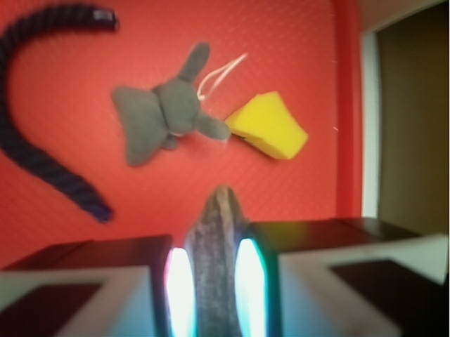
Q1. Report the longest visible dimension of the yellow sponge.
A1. 5.7 centimeters.

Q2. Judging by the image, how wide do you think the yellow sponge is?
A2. 3.7 centimeters.

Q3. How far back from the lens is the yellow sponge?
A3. 17.5 centimeters.

